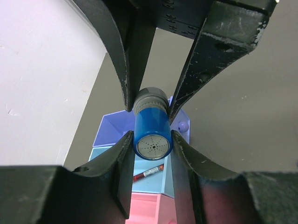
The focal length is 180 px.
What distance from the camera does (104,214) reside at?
6.6 centimetres

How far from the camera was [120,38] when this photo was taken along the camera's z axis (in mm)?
102

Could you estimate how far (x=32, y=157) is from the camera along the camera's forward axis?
1.438 ft

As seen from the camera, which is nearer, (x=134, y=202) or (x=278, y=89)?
(x=278, y=89)

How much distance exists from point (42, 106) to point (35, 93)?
0.118 ft

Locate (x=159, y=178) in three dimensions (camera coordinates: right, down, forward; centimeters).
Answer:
(1.3, 11.6, 32.0)

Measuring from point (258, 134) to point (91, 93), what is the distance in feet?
1.695

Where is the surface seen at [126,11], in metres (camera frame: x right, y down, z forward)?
(-0.013, -0.053, 0.096)

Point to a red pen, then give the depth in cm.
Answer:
(148, 174), 32.6 cm

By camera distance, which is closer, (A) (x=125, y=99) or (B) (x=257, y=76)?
(A) (x=125, y=99)

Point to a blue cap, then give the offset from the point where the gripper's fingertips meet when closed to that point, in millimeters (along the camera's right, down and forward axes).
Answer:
[153, 135], offset (0, -4, -32)

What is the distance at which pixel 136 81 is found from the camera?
0.156 meters

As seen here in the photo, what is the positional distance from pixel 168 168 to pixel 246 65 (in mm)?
251

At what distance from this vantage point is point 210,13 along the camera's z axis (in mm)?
69

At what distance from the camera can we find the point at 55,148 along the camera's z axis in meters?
0.490

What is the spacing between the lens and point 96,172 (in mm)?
69

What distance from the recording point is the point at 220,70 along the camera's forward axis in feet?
0.317

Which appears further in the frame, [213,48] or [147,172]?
[147,172]

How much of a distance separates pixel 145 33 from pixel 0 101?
42.8 cm
